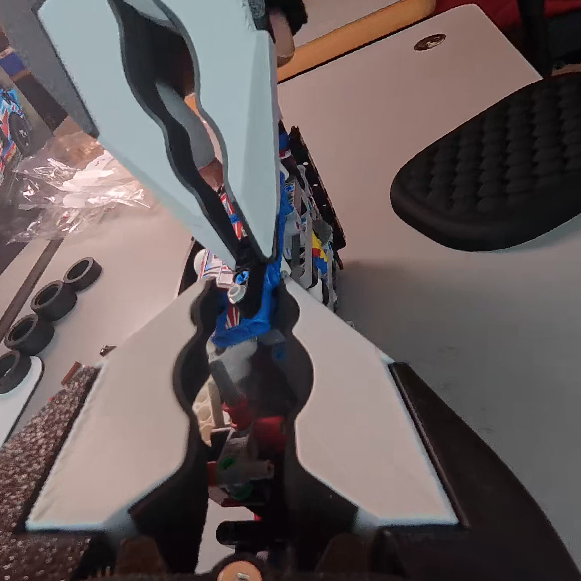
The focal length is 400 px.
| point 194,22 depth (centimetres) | 12.0 |
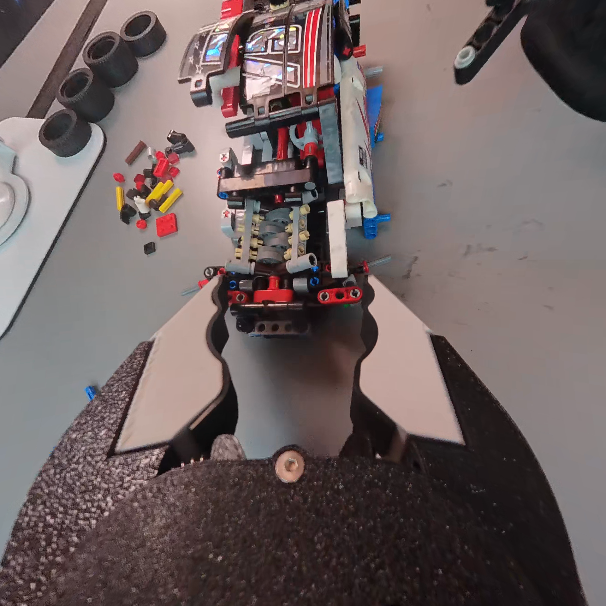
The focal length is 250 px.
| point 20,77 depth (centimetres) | 30.4 |
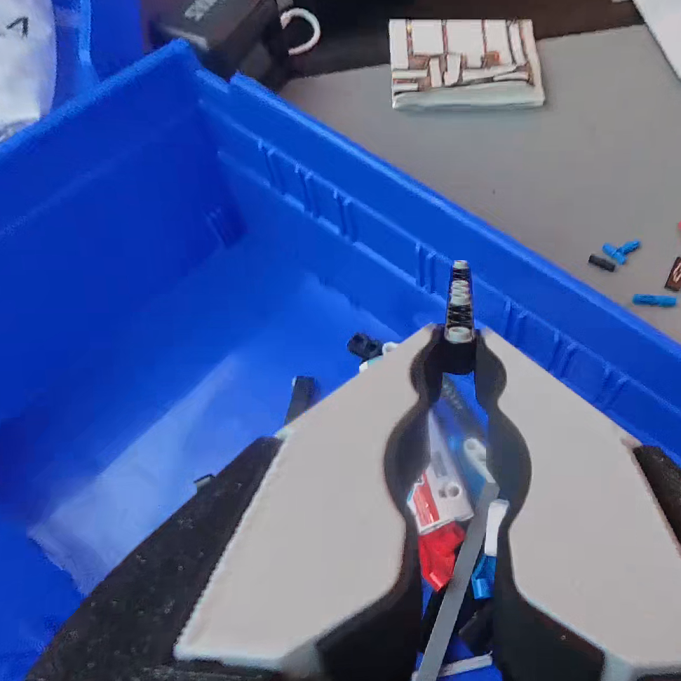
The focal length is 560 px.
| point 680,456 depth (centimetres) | 19.2 |
